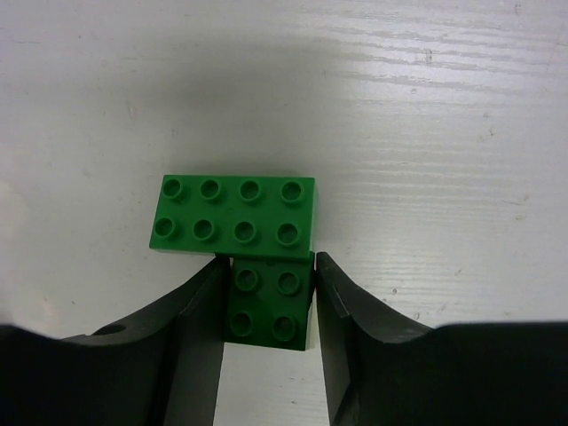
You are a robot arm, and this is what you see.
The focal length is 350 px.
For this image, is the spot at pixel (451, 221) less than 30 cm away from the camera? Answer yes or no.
Yes

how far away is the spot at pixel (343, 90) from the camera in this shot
14.1 cm

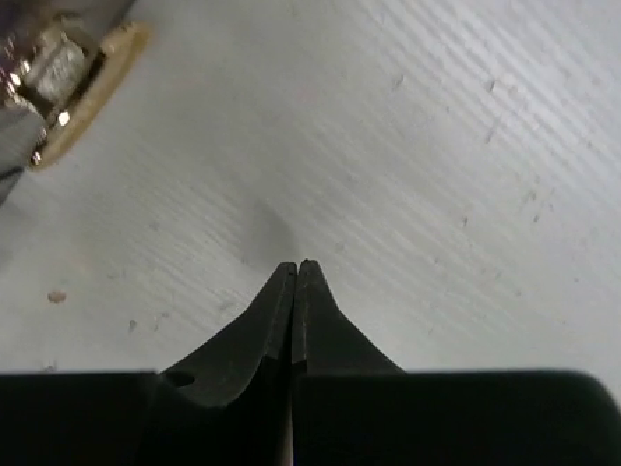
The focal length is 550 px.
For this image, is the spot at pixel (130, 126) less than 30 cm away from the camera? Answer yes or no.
Yes

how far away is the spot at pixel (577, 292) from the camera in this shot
16.9 cm

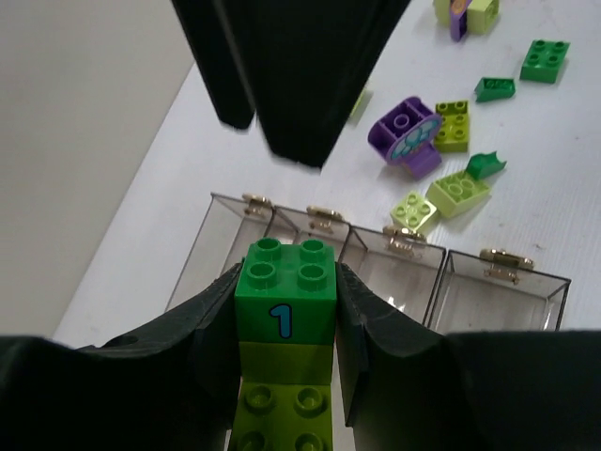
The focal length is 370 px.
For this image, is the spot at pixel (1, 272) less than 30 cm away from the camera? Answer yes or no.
No

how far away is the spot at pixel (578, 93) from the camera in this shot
33.8 cm

